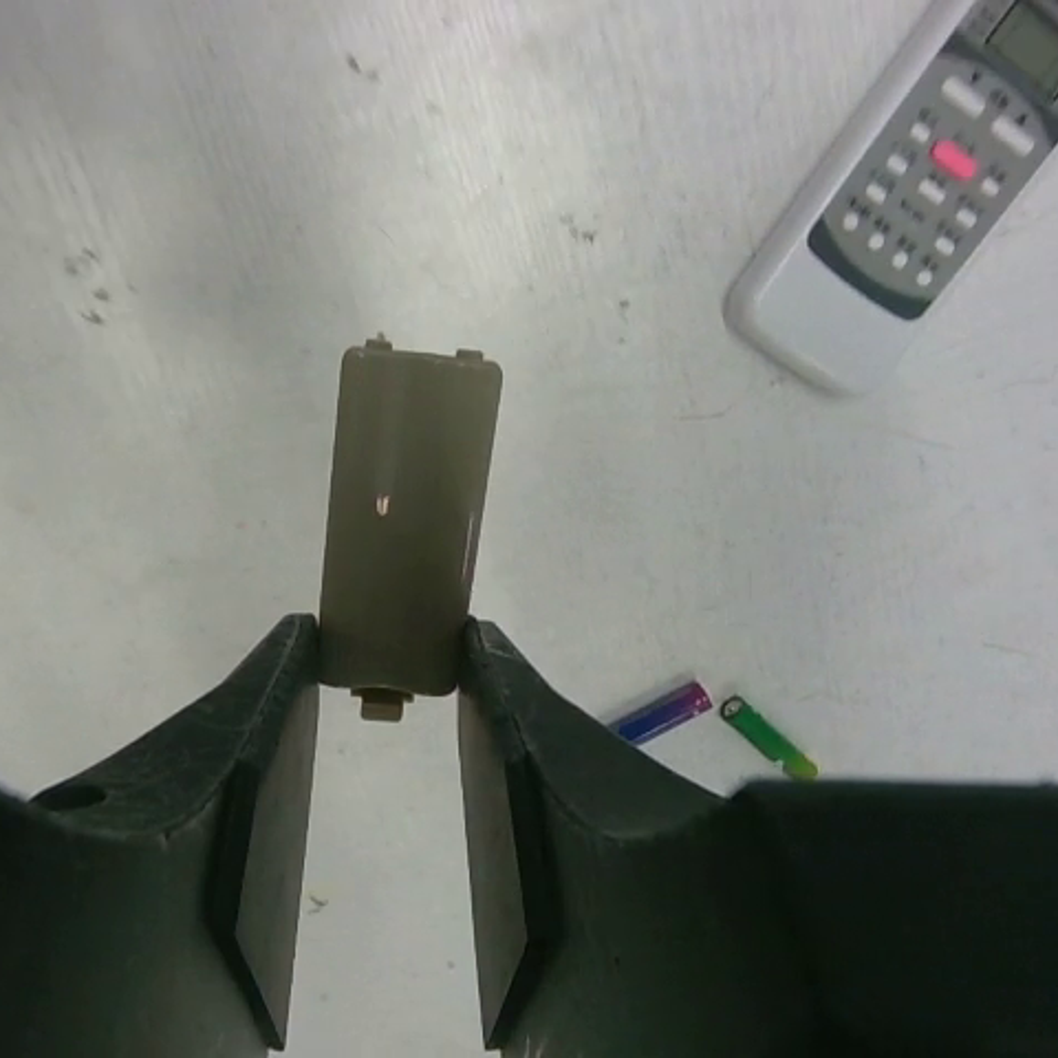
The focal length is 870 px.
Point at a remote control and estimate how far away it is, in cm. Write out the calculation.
Position in the image: (992, 78)
Opposite edges: (854, 117), (997, 219)
Size in pixels = sqrt((997 - 854)^2 + (219 - 117)^2) = 176 px
True size: about 5.1 cm
Distance = focal length * true size / size in pixels = 870 * 5.1 / 176 = 25.2 cm
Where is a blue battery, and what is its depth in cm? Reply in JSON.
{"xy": [684, 704], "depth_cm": 30.7}
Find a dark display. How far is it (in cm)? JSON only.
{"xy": [1028, 38], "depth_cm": 23.5}
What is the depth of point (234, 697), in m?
0.10
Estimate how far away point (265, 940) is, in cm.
8.4
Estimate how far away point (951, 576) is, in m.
0.30
